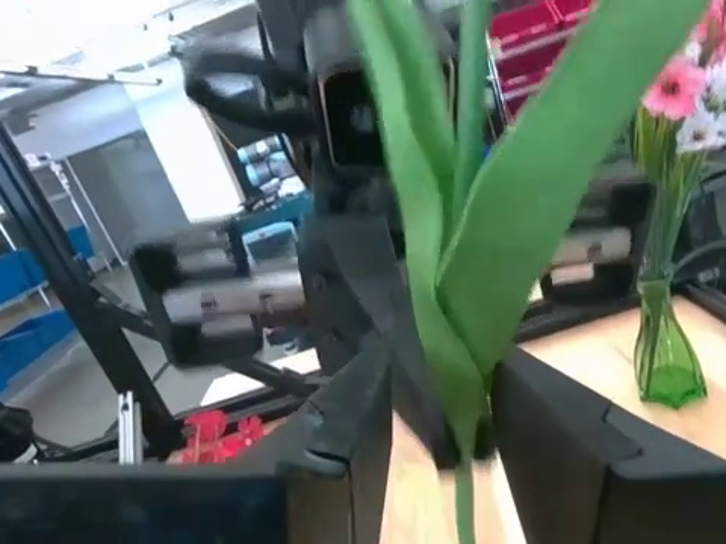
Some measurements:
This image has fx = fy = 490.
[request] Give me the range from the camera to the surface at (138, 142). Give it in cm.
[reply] about 467.9 centimeters
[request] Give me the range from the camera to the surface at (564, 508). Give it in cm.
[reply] about 6.7 centimeters
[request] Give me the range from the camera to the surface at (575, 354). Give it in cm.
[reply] about 56.6 centimeters
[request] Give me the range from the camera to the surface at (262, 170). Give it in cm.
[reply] about 263.4 centimeters
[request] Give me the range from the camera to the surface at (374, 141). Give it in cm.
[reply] about 17.5 centimeters
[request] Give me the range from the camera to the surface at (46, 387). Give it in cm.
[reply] about 372.3 centimeters
